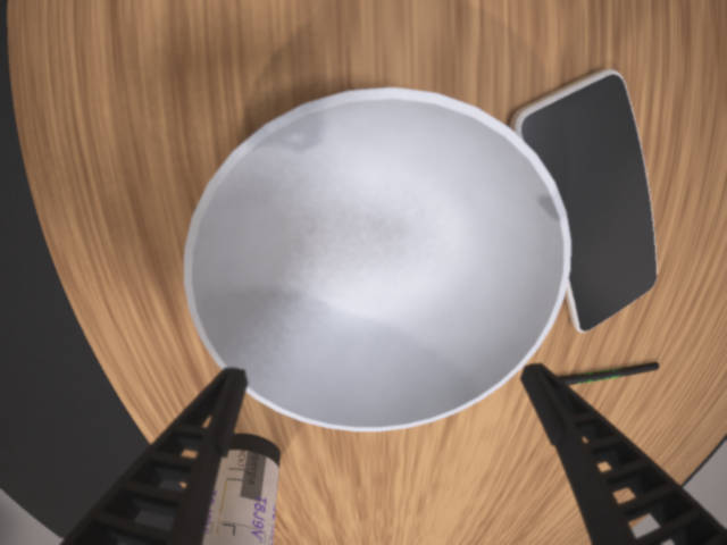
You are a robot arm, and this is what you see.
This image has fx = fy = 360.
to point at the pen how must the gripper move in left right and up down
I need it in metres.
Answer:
right 0.179 m; down 0.103 m
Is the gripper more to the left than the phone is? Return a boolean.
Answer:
true
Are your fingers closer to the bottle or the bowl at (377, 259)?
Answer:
the bowl
